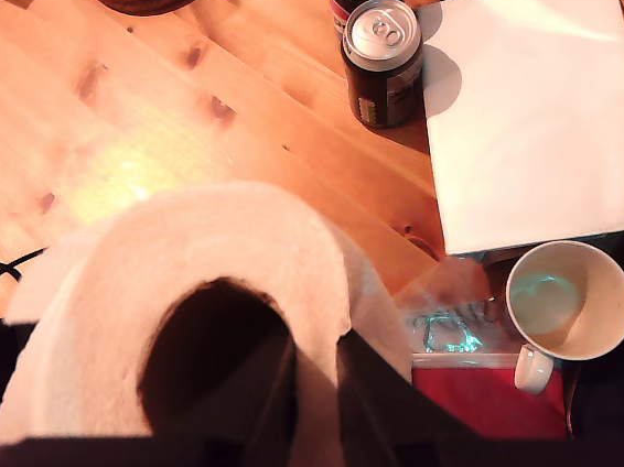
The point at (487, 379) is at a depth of 41.5cm.
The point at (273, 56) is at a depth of 52.8cm.
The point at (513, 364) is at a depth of 41.6cm.
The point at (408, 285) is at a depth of 44.6cm.
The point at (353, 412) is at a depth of 10.1cm.
